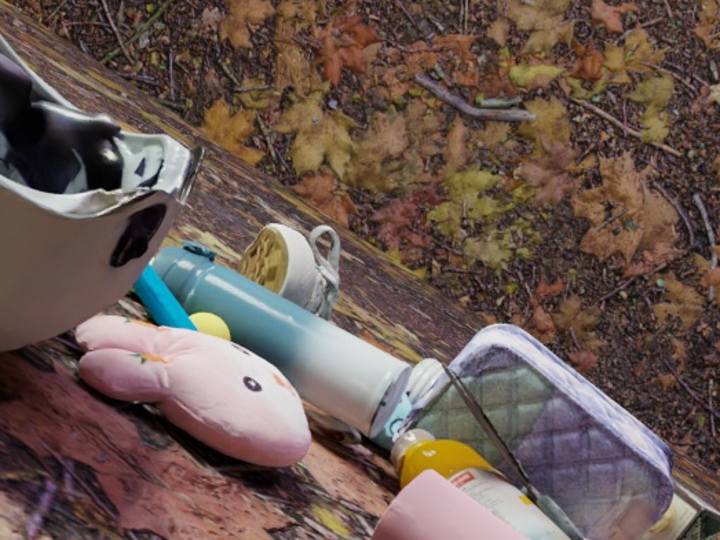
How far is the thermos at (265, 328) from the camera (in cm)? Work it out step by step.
Edge pixels: (151, 264), (402, 409)
True size parallel to the image plane ~ 22.6 cm
Size in the image = sqrt((402 - 151)**2 + (409 - 264)**2) = 290 px
Focal length ~ 1260 px
Depth = focal length * true size / size in the image = 1260 * 22.6 / 290 = 98.2 cm
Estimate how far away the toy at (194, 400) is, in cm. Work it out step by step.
Edge pixels: (78, 325), (312, 440)
True size parallel to the image plane ~ 16.4 cm
Size in the image = sqrt((312 - 78)**2 + (440 - 325)**2) = 261 px
Depth = focal length * true size / size in the image = 1260 * 16.4 / 261 = 79.2 cm
